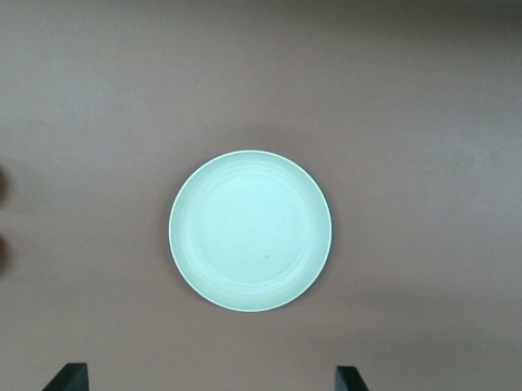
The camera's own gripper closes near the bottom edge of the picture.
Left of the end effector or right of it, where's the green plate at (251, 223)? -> right
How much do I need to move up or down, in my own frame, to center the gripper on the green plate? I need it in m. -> up: 0.008 m
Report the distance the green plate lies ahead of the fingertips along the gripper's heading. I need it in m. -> 0.435 m
